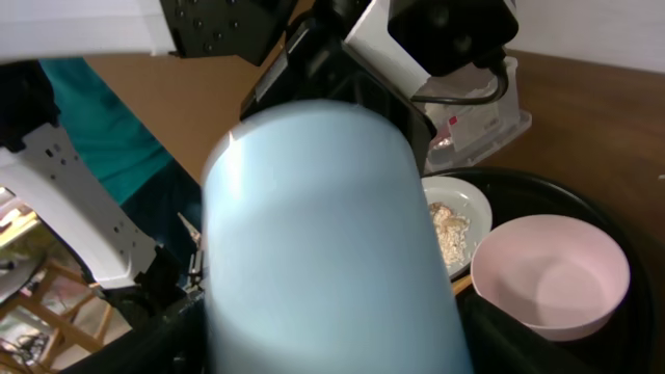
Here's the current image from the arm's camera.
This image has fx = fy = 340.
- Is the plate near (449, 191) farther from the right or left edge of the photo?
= left
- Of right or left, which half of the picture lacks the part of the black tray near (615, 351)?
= left
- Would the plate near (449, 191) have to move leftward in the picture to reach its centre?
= yes
